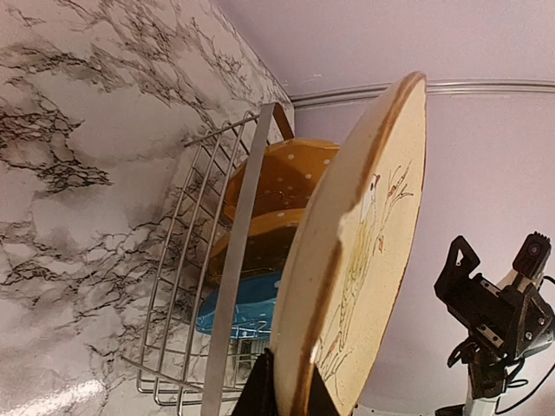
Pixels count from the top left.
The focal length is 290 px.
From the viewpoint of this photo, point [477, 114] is 64 centimeters away.
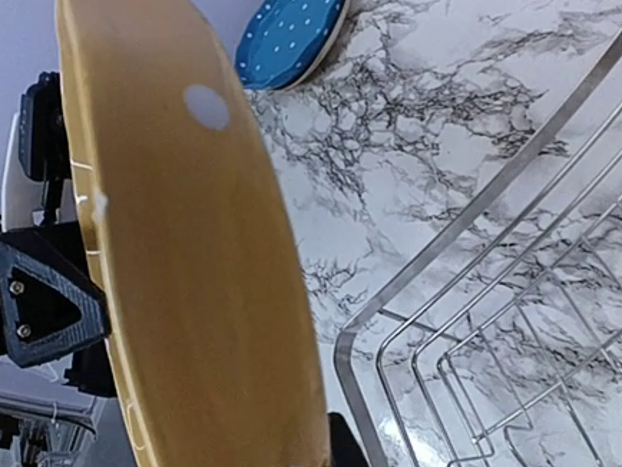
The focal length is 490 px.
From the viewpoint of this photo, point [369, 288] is 43 centimeters away.
